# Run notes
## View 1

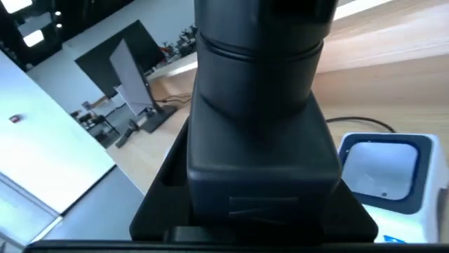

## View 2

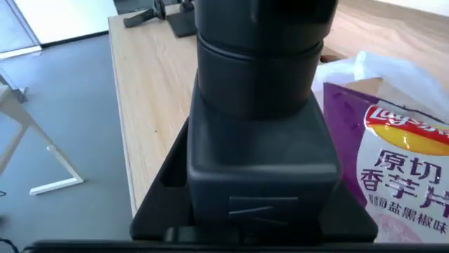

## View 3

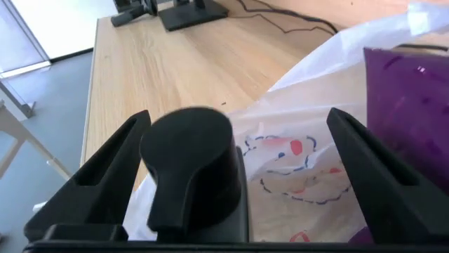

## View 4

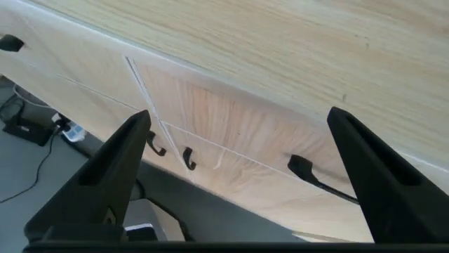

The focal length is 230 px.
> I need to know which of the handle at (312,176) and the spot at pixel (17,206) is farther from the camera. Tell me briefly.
The spot at pixel (17,206) is farther.
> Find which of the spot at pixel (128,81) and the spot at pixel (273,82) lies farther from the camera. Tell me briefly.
I'd go with the spot at pixel (128,81).
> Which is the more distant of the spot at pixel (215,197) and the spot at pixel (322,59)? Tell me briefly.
It would be the spot at pixel (215,197).
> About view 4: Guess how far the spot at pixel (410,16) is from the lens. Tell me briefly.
Roughly 20.4 centimeters from the viewpoint.
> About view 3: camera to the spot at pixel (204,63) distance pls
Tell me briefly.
Somewhere near 45.1 centimeters.
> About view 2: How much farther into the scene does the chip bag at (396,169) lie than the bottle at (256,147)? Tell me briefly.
Something like 9.0 centimeters.
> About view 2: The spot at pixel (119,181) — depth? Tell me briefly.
Depth: 142.4 centimeters.
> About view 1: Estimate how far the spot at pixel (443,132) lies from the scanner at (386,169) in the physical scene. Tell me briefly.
About 13.3 centimeters, straight-line.
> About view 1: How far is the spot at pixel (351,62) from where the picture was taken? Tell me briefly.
Roughly 50.8 centimeters from the viewpoint.
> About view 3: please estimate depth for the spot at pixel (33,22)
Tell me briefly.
The depth is 279.6 centimeters.
